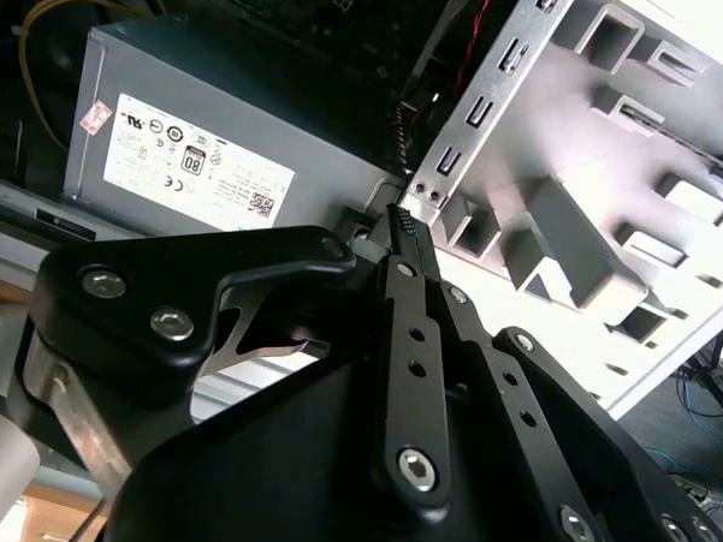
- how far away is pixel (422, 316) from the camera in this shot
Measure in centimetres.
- 10 centimetres
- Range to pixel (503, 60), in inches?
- 7 inches
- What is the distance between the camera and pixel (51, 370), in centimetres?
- 8 centimetres
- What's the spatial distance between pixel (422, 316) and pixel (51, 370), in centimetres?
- 7 centimetres
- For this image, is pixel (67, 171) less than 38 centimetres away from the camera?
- Yes
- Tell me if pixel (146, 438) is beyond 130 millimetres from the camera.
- No
